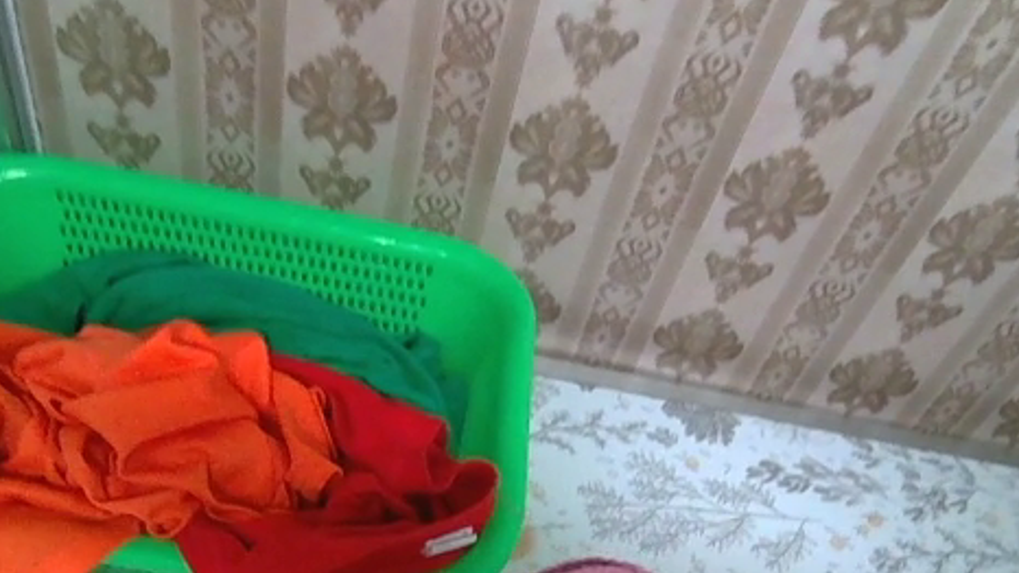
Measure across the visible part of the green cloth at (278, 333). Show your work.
Actual size: about 28.0 cm
Edges: (48, 276), (461, 380)
Apparent size = sqrt((461 - 48)^2 + (380 - 276)^2) = 426 px
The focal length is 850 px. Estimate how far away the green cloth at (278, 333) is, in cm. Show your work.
Distance = focal length * actual size / apparent size = 850 * 28.0 / 426 = 55.9 cm
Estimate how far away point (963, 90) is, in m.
0.485
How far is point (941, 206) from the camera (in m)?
0.540
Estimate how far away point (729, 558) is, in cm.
54.3
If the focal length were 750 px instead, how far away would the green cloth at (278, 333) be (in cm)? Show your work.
Distance = focal length * actual size / apparent size = 750 * 28.0 / 426 = 49.3 cm
